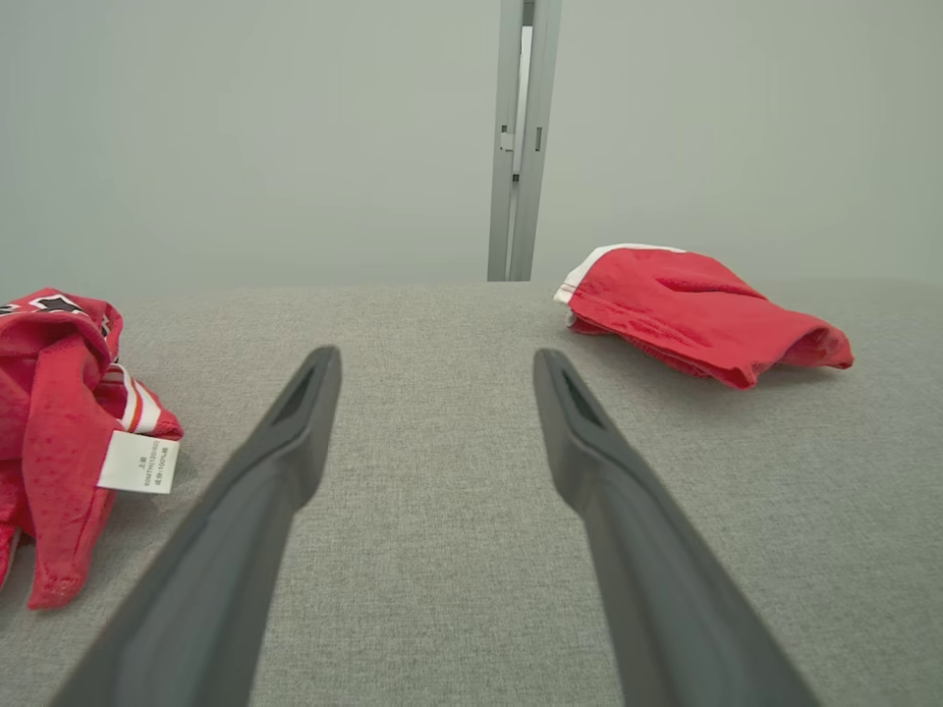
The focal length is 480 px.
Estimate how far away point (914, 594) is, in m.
0.212
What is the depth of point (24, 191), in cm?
75.0
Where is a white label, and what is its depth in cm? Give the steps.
Location: (140, 458)
Edges: (133, 490), (143, 436)
Size in the image = sqrt((143 - 133)**2 + (490 - 436)**2) = 55 px
Real size ~ 2.5 cm
Depth = focal length * real size / size in the image = 480 * 2.5 / 55 = 21.8 cm
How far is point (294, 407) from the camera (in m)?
0.088
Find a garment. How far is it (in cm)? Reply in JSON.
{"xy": [646, 293], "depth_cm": 33.5}
